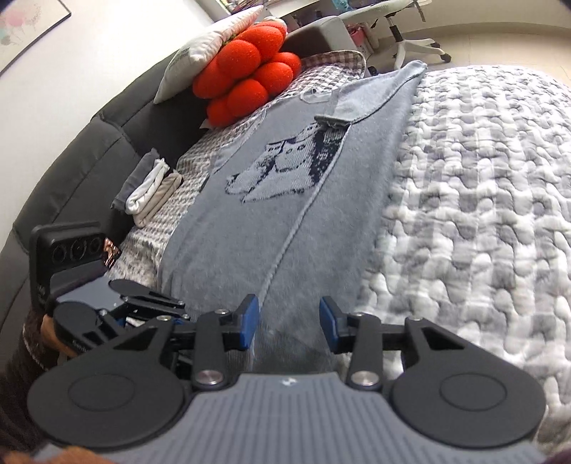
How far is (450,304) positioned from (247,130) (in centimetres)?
54.7

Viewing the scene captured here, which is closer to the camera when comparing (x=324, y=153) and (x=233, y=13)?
(x=324, y=153)

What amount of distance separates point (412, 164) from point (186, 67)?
722 mm

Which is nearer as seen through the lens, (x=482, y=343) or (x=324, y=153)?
(x=482, y=343)

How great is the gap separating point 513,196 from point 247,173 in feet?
1.174

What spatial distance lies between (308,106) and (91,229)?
41.2 cm

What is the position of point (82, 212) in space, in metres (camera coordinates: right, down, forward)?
(-0.694, -0.084, 0.704)

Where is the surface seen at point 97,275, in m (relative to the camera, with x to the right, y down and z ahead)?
(-0.189, 0.038, 0.215)

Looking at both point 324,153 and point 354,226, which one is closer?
point 354,226

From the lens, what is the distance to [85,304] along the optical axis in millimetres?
171

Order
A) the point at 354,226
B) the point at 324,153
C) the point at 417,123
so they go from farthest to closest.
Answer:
the point at 324,153 > the point at 417,123 > the point at 354,226

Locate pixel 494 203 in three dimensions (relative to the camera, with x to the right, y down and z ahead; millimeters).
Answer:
(159, -26, 156)

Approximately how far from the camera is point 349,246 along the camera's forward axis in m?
0.209

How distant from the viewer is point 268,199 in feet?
1.081

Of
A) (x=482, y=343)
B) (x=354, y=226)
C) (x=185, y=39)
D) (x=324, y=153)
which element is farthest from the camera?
(x=185, y=39)

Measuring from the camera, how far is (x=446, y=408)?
0.125 feet

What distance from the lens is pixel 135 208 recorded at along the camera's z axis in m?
0.639

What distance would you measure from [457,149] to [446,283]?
14.1 cm

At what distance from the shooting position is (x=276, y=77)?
67.2 centimetres

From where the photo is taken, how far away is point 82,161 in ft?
2.346

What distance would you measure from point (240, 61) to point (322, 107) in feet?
1.254

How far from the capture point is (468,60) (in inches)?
38.55

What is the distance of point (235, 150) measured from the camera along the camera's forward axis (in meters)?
0.514
